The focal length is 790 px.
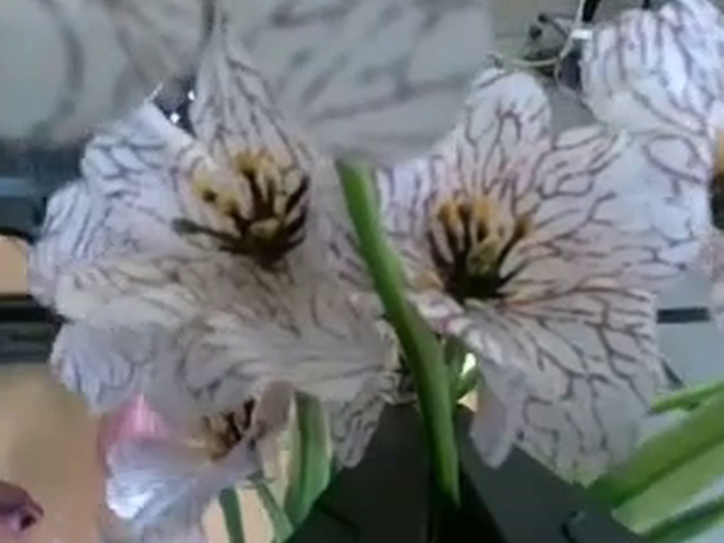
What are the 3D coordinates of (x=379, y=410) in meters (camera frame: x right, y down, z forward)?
(0.002, 0.019, 0.107)

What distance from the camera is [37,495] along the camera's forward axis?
56.9cm

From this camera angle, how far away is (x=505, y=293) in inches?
4.76

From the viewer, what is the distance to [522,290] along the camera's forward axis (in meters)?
0.120

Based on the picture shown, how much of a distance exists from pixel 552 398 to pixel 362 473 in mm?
37

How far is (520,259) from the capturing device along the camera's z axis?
0.121 m

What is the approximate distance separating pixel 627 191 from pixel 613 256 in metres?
0.010

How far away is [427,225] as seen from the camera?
0.121 m

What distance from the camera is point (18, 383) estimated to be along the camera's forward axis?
65.5 cm

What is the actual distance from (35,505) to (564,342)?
0.533 meters

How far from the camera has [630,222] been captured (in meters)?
0.119

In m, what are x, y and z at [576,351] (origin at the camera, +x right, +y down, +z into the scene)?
(0.030, 0.011, 0.112)

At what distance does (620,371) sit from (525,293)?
18 mm

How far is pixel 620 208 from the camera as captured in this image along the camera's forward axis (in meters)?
0.119

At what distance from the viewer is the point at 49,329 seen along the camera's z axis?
0.695 m

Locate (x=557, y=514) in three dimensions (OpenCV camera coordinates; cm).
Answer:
(1.8, 2.2, 7.2)
